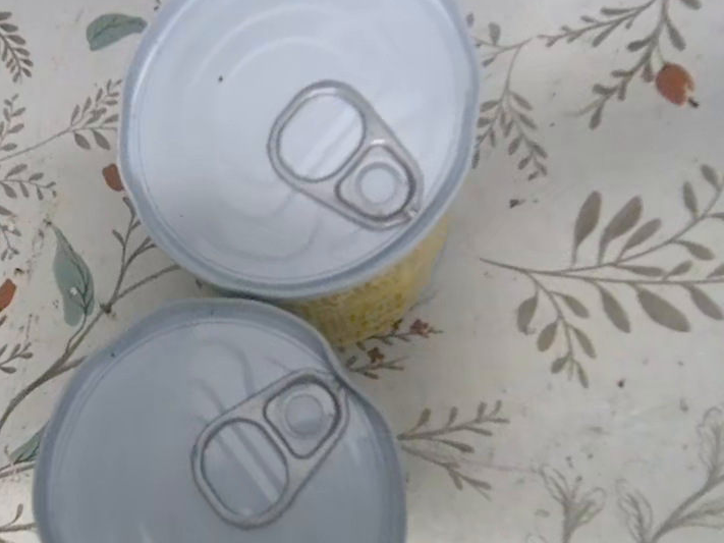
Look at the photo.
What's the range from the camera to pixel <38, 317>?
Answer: Approximately 20.0 cm.
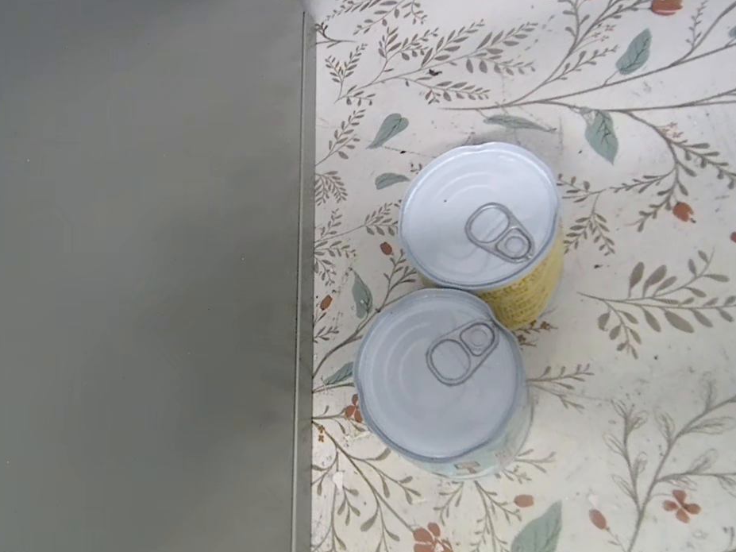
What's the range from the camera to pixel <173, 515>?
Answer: Approximately 19.6 cm.
